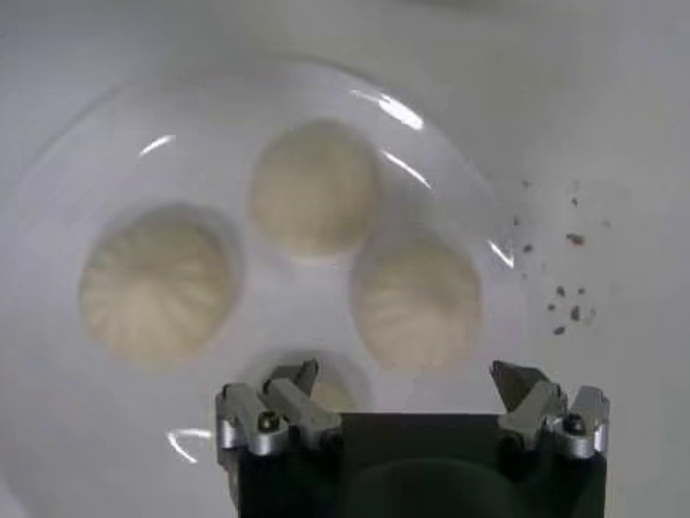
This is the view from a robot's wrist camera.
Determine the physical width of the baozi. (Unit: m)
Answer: 0.088
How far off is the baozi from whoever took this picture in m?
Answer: 0.313
